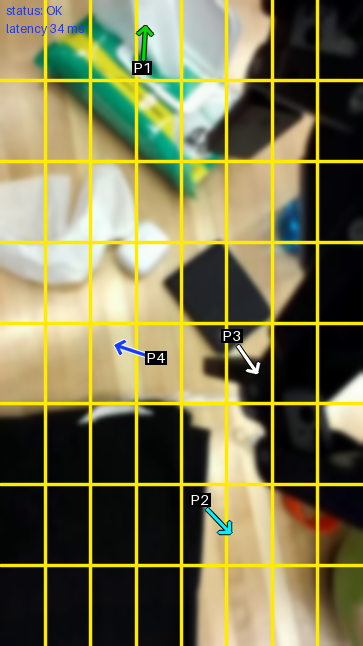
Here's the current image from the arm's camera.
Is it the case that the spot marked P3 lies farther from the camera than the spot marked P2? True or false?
false
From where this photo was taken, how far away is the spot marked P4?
42.9 cm
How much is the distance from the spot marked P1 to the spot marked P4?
33.6 cm
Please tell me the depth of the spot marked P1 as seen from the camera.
38.1 cm
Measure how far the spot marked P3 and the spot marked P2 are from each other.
40.6 cm
